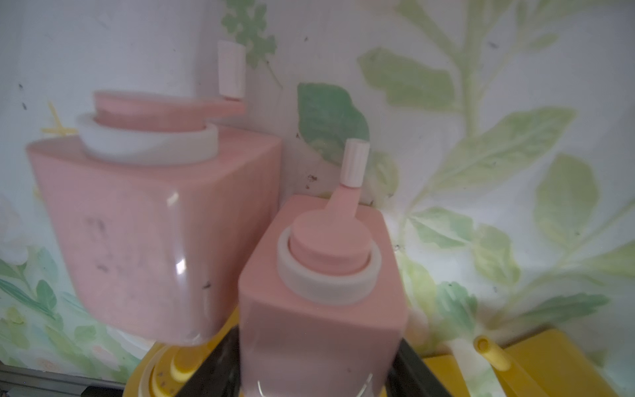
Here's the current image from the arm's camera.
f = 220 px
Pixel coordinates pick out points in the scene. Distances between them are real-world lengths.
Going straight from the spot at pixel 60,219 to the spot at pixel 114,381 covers 36.6 centimetres.
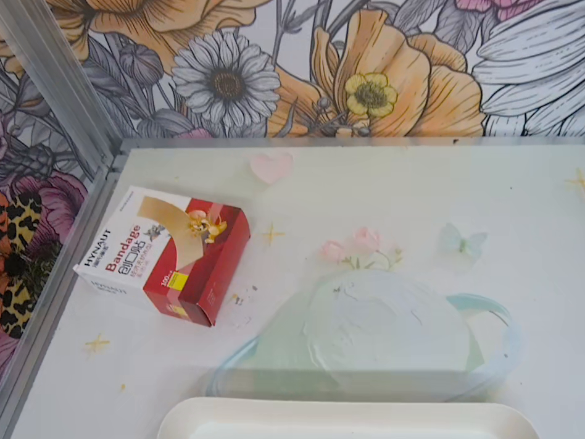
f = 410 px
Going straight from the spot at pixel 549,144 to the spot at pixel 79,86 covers 56.6 centimetres.
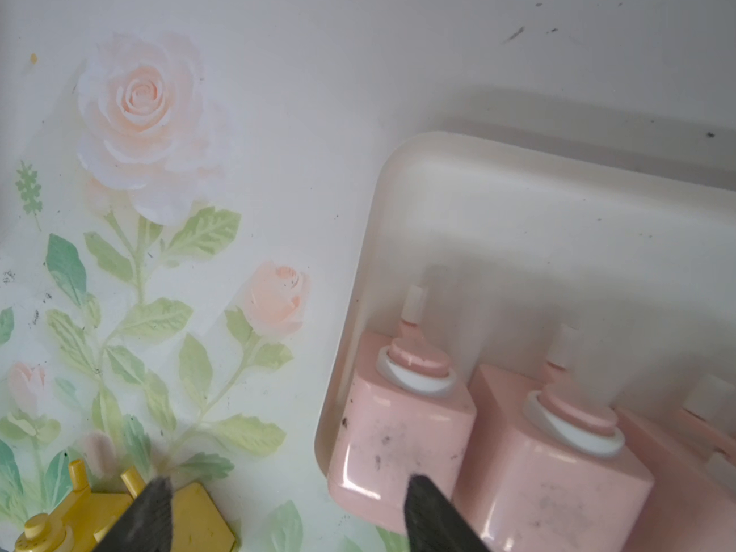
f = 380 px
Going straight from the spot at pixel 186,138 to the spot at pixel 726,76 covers 28.5 centimetres.
